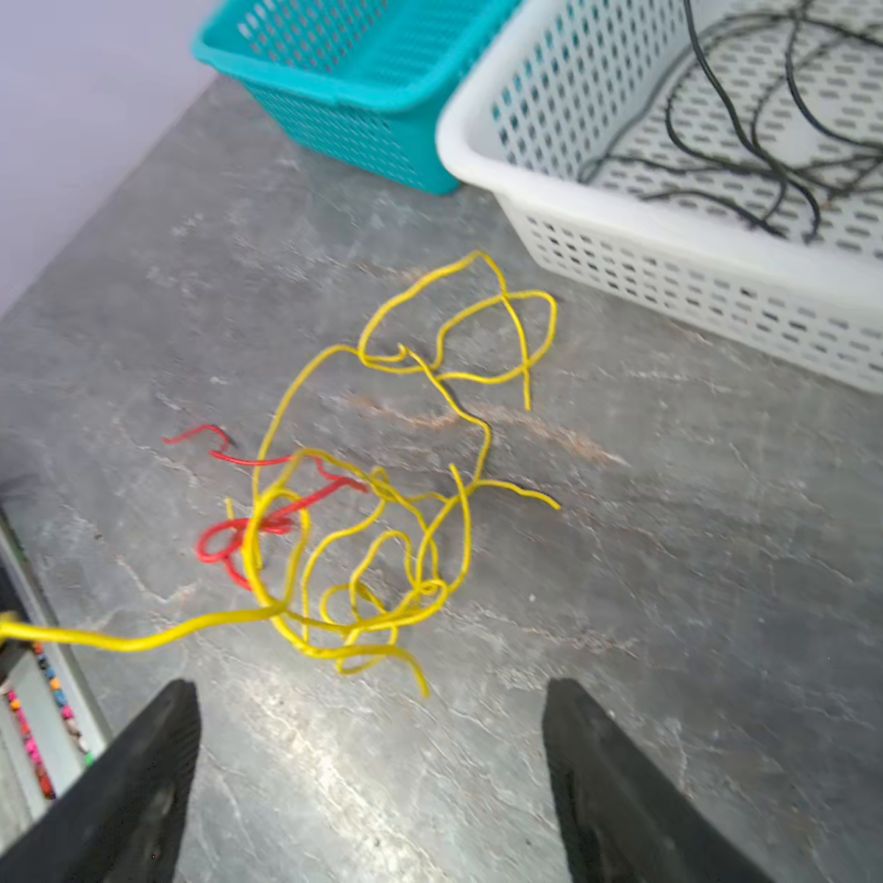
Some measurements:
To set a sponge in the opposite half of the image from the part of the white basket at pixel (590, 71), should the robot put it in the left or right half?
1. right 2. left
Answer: 2
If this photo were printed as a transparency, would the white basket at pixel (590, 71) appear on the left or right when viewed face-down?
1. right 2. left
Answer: 2
